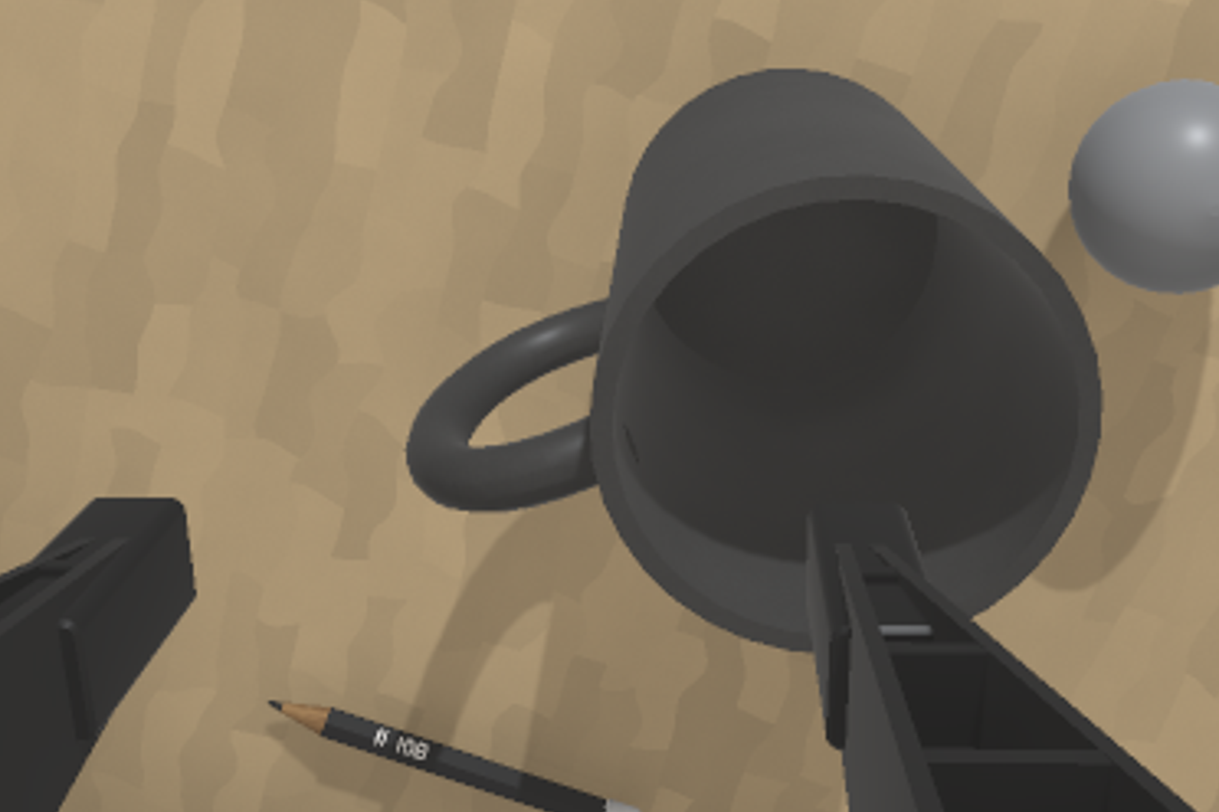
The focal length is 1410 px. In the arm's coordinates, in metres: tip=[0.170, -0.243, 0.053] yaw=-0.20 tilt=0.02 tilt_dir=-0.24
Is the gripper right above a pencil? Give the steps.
Pencil: at (466, 767)
Where the gripper would land: (585, 237)
Offset right in the picture: about -0.029 m
Offset up in the picture: about -0.123 m
Picture right, in the arm's axes = (cos(yaw), sin(yaw)) = (cos(-0.20), sin(-0.20)) = (0.980, -0.199)
Picture up, in the arm's axes = (-sin(yaw), cos(yaw)) = (0.199, 0.980)
Move = offset right * picture right + offset up * picture up = -0.029 * (0.980, -0.199) + (-0.123) * (0.199, 0.980) = (-0.053, -0.115) m
Goal = tip + move = (0.170, -0.243) + (-0.053, -0.115) = (0.117, -0.358) m
Length of the move = sqrt((-0.053)^2 + (-0.115)^2) = 0.127 m
Lined up (within 0.02 m)? 0.127 >= 0.02, so no
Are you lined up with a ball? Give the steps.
Ball: at (1181, 188)
Where the gripper would land: (585, 237)
Offset right in the picture: about 0.107 m
Offset up in the picture: about 0.019 m
Picture right, in the arm's axes = (cos(yaw), sin(yaw)) = (cos(-0.20), sin(-0.20)) = (0.980, -0.199)
Picture up, in the arm's axes = (-sin(yaw), cos(yaw)) = (0.199, 0.980)
Move = offset right * picture right + offset up * picture up = 0.107 * (0.980, -0.199) + 0.019 * (0.199, 0.980) = (0.109, -0.003) m
Goal = tip + move = (0.170, -0.243) + (0.109, -0.003) = (0.279, -0.246) m
Length of the move = sqrt(0.109^2 + (-0.003)^2) = 0.109 m
Lined up (within 0.02 m)? 0.109 >= 0.02, so no
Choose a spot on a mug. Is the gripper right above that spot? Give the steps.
Mug: at (797, 365)
Where the gripper would land: (585, 237)
Offset right in the picture: about 0.044 m
Offset up in the picture: about -0.026 m
Picture right, in the arm's axes = (cos(yaw), sin(yaw)) = (cos(-0.20), sin(-0.20)) = (0.980, -0.199)
Picture up, in the arm's axes = (-sin(yaw), cos(yaw)) = (0.199, 0.980)
Move = offset right * picture right + offset up * picture up = 0.044 * (0.980, -0.199) + (-0.026) * (0.199, 0.980) = (0.038, -0.034) m
Goal = tip + move = (0.170, -0.243) + (0.038, -0.034) = (0.208, -0.277) m
Length of the move = sqrt(0.038^2 + (-0.034)^2) = 0.051 m
Lined up (within 0.02 m)? 0.051 >= 0.02, so no
